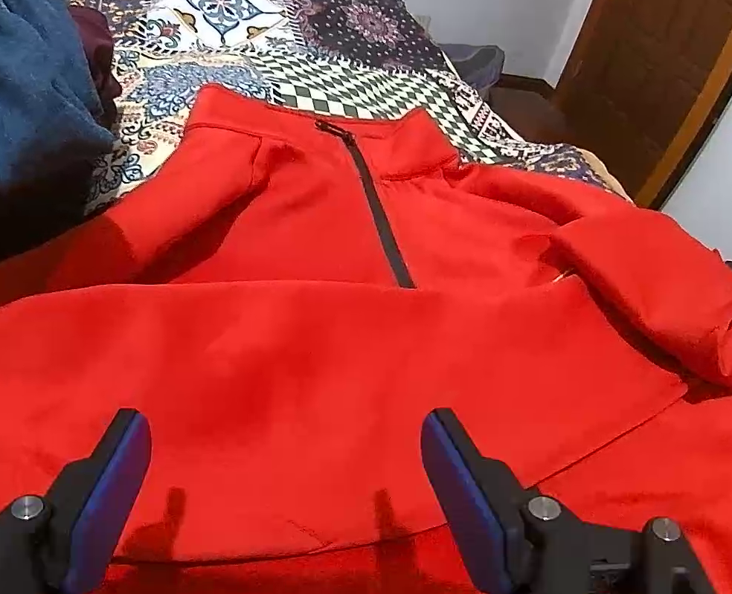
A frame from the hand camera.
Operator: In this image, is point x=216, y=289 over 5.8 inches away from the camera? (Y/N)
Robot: Y
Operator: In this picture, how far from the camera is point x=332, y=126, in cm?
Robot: 35.0 centimeters
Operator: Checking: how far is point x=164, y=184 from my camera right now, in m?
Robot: 0.232 meters
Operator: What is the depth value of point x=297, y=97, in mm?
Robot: 365 millimeters
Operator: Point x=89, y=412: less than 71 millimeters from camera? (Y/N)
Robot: N
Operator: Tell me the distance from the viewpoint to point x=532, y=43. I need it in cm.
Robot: 183.5 centimeters
